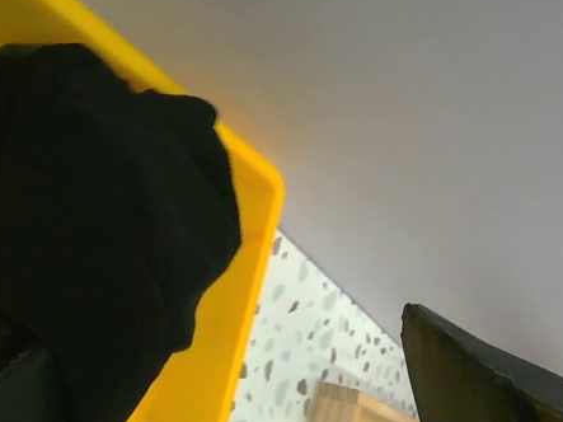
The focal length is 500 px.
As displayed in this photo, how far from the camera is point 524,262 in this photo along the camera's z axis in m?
0.40

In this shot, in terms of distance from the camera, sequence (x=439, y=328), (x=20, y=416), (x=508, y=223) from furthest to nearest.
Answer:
(x=508, y=223), (x=439, y=328), (x=20, y=416)

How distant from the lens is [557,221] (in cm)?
33.8

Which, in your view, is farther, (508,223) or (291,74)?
(508,223)

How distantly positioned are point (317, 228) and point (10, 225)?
348 millimetres

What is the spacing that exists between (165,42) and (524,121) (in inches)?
7.99

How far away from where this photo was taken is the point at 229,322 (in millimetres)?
340

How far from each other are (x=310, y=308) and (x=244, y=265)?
19.8 cm

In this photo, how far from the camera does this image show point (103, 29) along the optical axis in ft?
0.78

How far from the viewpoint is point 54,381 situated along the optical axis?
0.11 m

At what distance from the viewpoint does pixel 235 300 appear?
1.131ft

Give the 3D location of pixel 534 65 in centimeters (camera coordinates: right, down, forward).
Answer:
(11.7, -6.7, 22.9)

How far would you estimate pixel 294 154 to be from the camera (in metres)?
0.36

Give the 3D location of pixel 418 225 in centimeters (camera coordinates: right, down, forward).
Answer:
(11.1, 1.2, 39.9)

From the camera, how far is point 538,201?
0.32 m

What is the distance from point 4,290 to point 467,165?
271 mm

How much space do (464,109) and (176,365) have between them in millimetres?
249

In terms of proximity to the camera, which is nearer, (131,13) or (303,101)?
(131,13)

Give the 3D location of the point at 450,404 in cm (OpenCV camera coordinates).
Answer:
(3.7, 4.3, 10.7)

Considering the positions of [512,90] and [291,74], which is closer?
[512,90]

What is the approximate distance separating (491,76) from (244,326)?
21.4cm

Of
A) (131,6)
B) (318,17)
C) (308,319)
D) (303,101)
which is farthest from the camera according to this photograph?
(308,319)

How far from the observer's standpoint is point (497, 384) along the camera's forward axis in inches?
3.36
